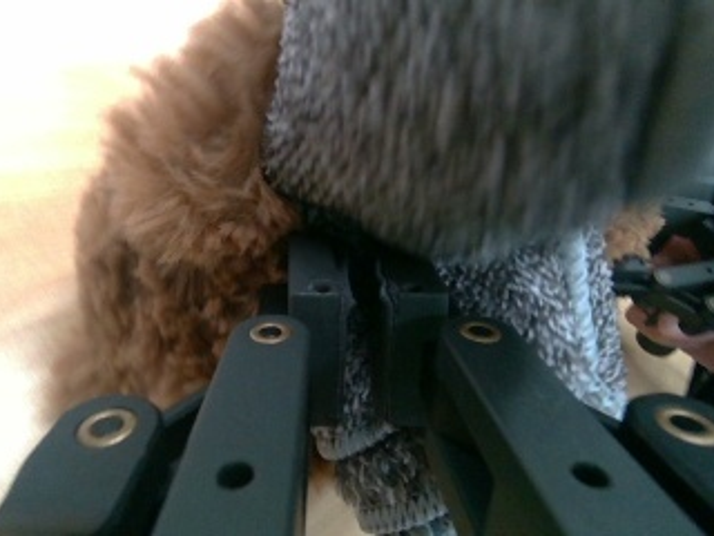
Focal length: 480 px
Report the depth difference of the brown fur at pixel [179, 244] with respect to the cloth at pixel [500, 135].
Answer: 3.0 cm
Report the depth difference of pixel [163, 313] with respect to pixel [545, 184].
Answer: 3.5 cm
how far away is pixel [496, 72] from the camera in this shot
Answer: 7.3 cm
